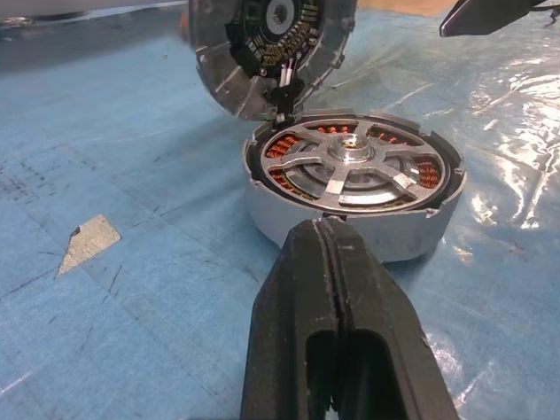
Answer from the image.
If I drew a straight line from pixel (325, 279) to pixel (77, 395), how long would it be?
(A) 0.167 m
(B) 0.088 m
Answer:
B
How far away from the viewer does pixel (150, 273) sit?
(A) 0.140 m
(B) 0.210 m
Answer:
A
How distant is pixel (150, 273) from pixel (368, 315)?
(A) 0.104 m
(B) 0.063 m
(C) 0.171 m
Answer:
A
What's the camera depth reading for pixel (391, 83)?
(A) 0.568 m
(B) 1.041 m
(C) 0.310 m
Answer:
C
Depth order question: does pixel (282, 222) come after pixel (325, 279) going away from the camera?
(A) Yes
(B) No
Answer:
A
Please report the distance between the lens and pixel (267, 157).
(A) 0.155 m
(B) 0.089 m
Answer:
A
